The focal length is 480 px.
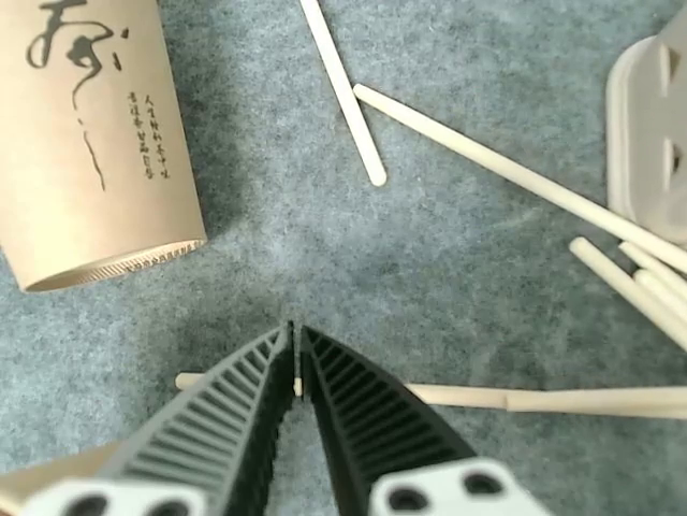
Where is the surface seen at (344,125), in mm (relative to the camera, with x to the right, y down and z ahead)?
(1, -43, 155)

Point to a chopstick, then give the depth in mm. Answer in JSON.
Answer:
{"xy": [537, 400], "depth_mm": 138}

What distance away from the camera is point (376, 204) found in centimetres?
15.1

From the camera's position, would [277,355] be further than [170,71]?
No

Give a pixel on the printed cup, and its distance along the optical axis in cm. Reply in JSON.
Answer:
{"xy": [101, 140], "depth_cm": 11.4}

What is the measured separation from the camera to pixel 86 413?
0.523ft

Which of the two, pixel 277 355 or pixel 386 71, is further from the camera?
pixel 386 71

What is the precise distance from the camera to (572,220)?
143mm

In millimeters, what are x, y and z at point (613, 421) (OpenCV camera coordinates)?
(77, 46, 138)

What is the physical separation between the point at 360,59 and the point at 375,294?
0.07 m

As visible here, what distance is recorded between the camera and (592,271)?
14.1 cm

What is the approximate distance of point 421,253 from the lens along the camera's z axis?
0.15m

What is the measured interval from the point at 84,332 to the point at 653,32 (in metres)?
0.20

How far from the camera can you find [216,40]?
6.39 inches

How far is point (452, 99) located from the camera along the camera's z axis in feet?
0.49

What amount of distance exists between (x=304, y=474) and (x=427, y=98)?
0.12 meters

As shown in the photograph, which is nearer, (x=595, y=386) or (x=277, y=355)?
(x=277, y=355)

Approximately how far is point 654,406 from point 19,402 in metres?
0.20

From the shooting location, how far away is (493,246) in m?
0.15
